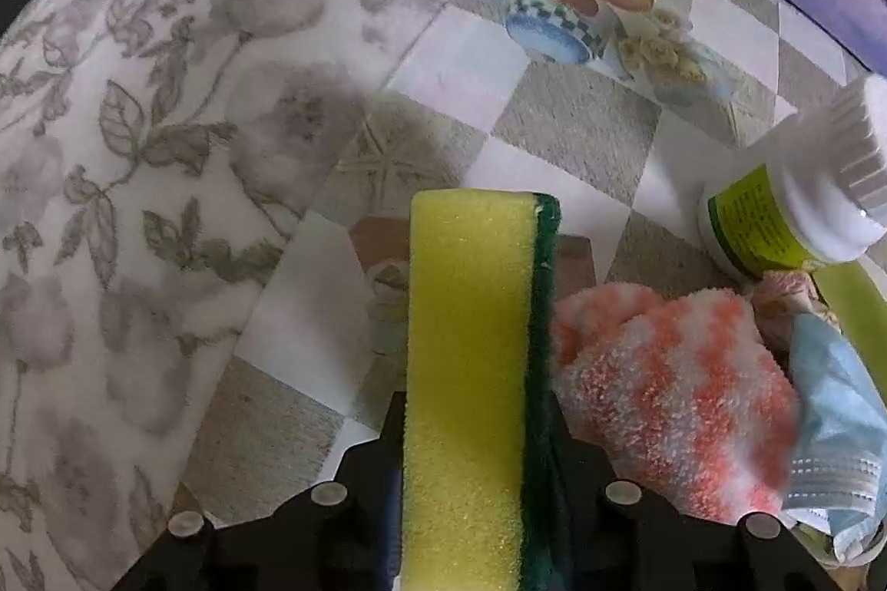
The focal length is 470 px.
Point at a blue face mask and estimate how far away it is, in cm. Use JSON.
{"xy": [848, 462], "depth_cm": 8.4}
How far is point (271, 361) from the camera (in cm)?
15.9
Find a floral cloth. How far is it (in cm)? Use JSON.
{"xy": [123, 174], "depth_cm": 16.6}
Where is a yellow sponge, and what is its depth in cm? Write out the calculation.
Position in the image: (481, 247)
Edges: (407, 392), (544, 401)
Size in the image = √((544 - 407)² + (401 - 392)²) = 137 px
True size ≈ 2.7 cm
Distance = focal length × true size / size in the image = 470 × 2.7 / 137 = 9.3 cm
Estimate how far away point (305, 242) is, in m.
0.170
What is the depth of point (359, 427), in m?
0.159
